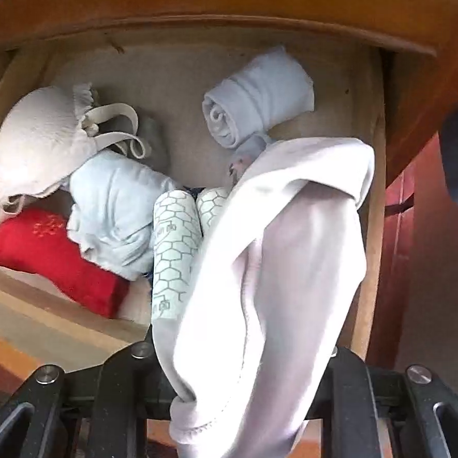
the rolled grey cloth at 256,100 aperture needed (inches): 2.0
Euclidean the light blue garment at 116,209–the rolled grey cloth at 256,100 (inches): 5.0
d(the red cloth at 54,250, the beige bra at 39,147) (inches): 3.2
